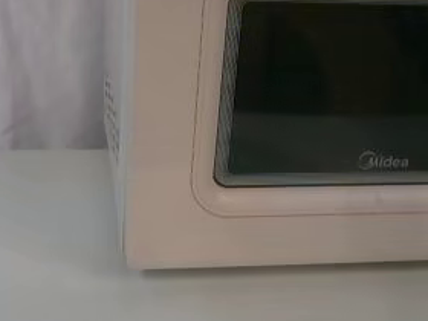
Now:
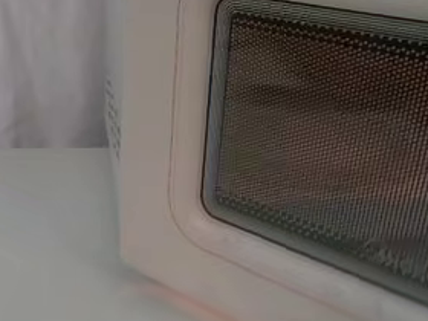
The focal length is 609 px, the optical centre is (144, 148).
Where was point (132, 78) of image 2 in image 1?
[131, 81]
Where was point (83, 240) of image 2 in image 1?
[82, 242]
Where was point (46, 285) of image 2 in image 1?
[45, 287]
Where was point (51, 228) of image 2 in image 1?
[50, 230]
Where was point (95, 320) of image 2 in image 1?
out of view
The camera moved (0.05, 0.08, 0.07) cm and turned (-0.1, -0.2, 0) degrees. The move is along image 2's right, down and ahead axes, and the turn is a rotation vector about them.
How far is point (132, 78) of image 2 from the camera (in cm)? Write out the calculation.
Match in image 1: (131, 81)
Lens distortion: small
Without the rotation = (131, 81) rotated by (0.1, 0.2, 0) degrees = (133, 80)
Disparity in y = 80 - 78 = 2 px, too small to triangulate
Depth ~ 34.1 cm
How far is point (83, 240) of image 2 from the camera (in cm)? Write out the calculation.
Match in image 1: (82, 242)
Lens distortion: small
Without the rotation = (82, 242) rotated by (0.1, 0.2, 0) degrees = (84, 241)
Disparity in x = 84 - 83 = 1 px, too small to triangulate
Depth ~ 45.2 cm
